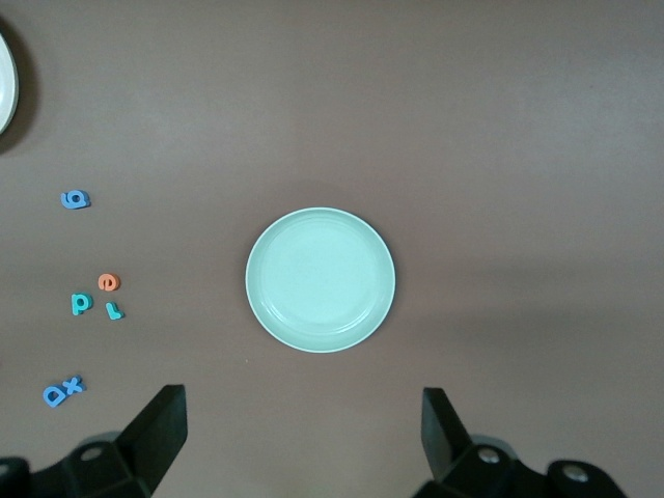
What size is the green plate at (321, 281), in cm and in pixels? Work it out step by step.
True span ≈ 20.0 cm
Opposite edges: (245, 280), (395, 280)
Span in the image = 395 - 245 = 150 px
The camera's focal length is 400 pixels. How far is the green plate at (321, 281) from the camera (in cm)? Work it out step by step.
Depth = focal length × true span / span in the image = 400 × 20.0 / 150 = 53.3 cm
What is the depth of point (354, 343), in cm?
54.6
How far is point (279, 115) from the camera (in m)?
0.52
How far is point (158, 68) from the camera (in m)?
0.52
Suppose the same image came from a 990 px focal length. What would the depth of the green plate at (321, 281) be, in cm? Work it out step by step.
Depth = focal length × true span / span in the image = 990 × 20.0 / 150 = 132.0 cm
